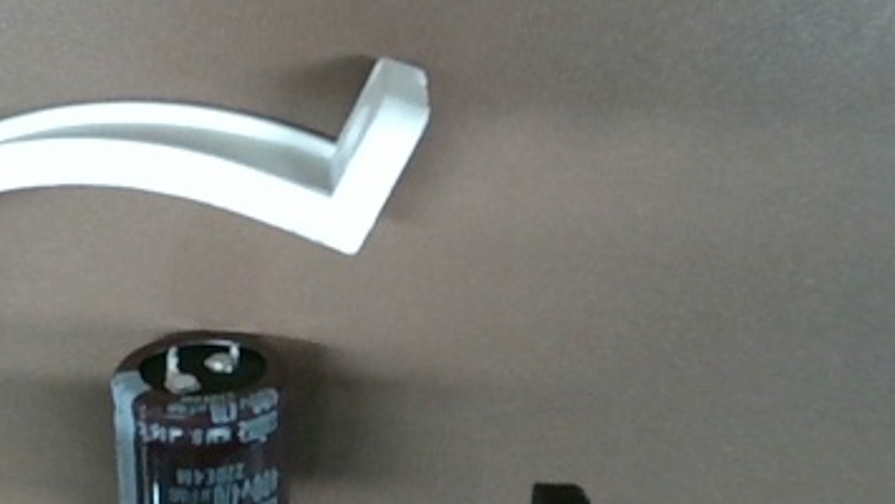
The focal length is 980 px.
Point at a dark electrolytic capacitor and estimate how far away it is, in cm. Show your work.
Location: (197, 396)
Edges: (123, 496), (286, 491)
Size in pixels = √((286 − 123)² + (496 − 491)²) = 163 px
Physical size ≈ 2.7 cm
Depth = focal length × physical size / size in pixels = 980 × 2.7 / 163 = 16.2 cm
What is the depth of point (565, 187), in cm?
16.8
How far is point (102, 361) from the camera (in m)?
0.181
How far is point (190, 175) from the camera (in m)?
0.143
